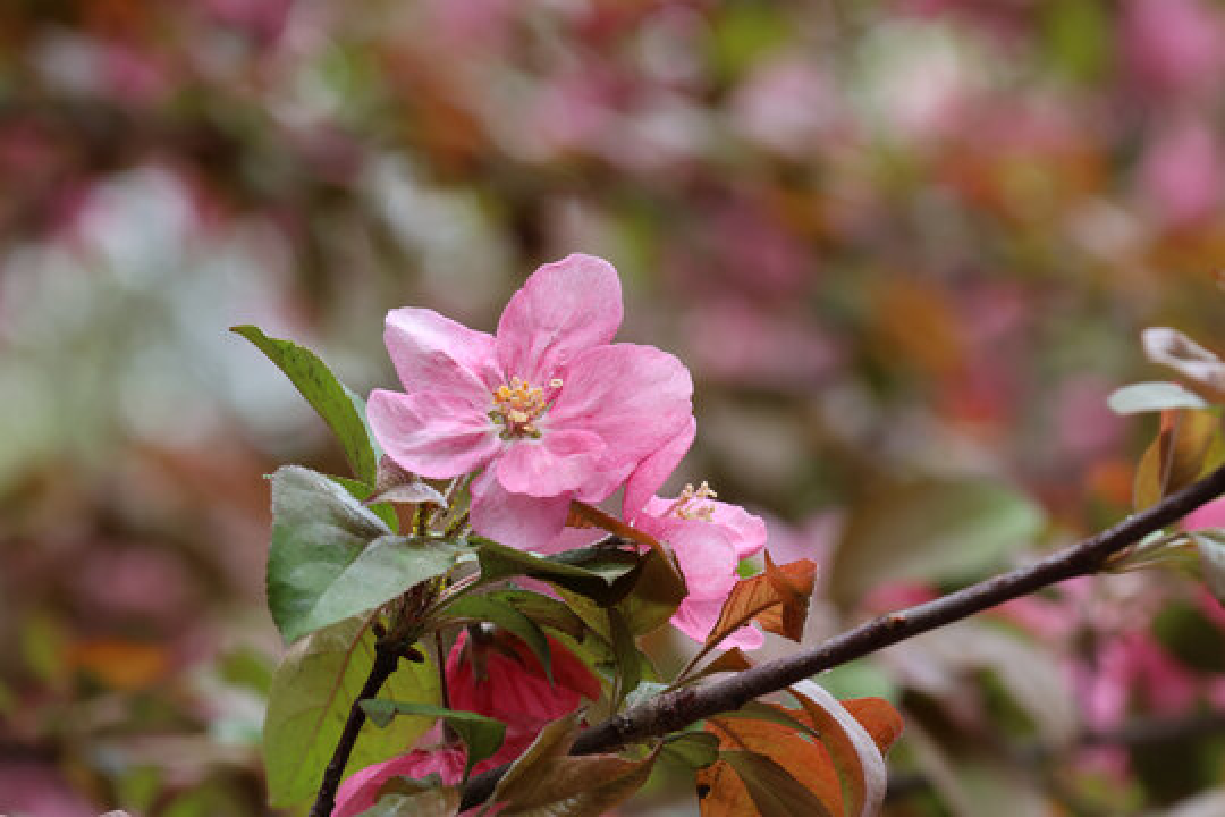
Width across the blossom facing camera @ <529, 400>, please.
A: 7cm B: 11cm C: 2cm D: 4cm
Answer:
D
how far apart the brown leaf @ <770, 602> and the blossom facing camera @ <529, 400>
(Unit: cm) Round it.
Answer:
4cm
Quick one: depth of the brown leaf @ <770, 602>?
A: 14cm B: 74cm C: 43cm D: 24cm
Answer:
D
